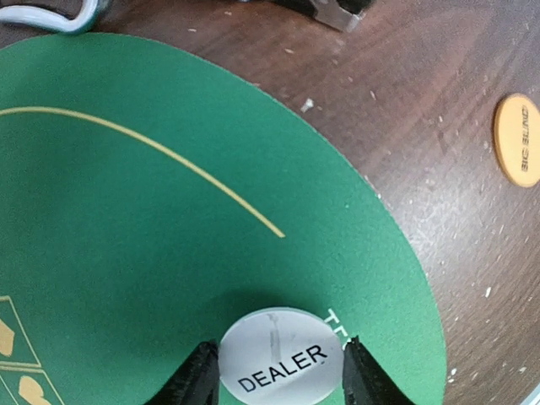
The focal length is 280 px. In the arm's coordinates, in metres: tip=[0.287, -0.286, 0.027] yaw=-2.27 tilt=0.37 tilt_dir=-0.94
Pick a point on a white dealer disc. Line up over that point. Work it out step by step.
White dealer disc: pixel (280, 354)
Going straight down, the gripper lands at: (280, 355)
Gap right in the image ≈ -0.001 m
Gap up in the image ≈ 0.003 m
Image right, in the arm's axes = (cos(yaw), sin(yaw)) = (cos(-2.27), sin(-2.27)) = (-0.644, -0.765)
Image up, in the arm's axes = (-sin(yaw), cos(yaw)) = (0.765, -0.644)
Move = gap right · image right + gap up · image up = -0.001 · (-0.644, -0.765) + 0.003 · (0.765, -0.644) = (0.003, -0.001) m
New position = tip + move = (0.287, -0.286) + (0.003, -0.001) = (0.290, -0.287) m
Length of the move = √(0.003² + (-0.001)²) = 0.003 m
Already lined up (within 0.02 m)? 0.003 < 0.02, so yes
